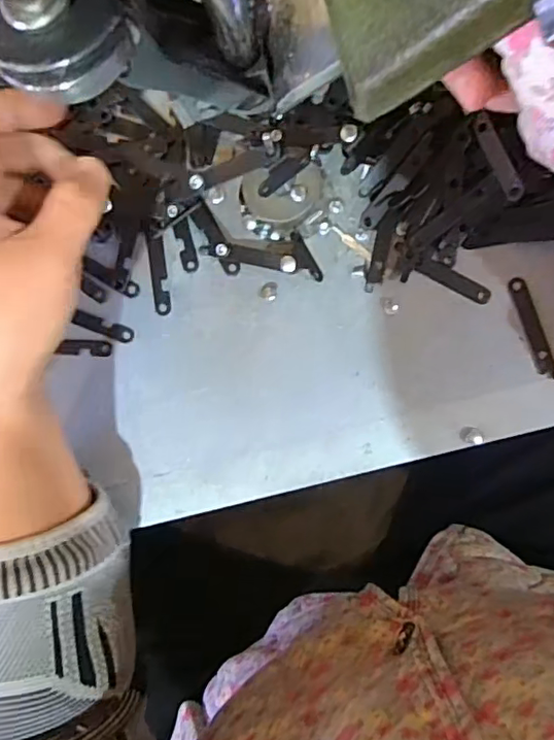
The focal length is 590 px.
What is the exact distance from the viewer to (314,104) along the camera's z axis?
0.988ft

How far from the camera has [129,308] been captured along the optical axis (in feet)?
1.043

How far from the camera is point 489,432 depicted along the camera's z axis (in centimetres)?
29.9

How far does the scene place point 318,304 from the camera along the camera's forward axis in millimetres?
307

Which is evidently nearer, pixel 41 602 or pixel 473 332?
pixel 41 602

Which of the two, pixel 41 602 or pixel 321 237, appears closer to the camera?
pixel 41 602

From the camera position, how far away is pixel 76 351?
322 millimetres

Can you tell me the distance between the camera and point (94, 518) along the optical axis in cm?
28.4

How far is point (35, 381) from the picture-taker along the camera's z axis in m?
0.248

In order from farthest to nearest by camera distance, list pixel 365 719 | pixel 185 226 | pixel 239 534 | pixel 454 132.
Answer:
pixel 239 534, pixel 185 226, pixel 454 132, pixel 365 719

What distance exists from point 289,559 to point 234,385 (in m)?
0.328

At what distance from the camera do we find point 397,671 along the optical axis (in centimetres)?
27.7

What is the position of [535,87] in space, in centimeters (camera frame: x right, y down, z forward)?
(8.7, -9.4, 19.7)

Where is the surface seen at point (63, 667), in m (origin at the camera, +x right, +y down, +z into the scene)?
(-0.099, 0.137, 0.272)

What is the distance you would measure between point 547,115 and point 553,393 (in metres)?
0.142

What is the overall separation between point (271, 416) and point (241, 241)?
9.4 centimetres

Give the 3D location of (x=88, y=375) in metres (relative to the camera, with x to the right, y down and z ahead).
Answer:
(-0.104, 0.003, 0.325)

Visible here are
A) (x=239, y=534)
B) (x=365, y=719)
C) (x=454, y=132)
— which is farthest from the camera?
(x=239, y=534)

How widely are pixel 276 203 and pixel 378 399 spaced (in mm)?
113

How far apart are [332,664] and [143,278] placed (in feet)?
0.753

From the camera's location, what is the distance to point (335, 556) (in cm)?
59.8

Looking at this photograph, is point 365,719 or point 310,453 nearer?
point 365,719

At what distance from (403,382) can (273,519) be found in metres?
0.325
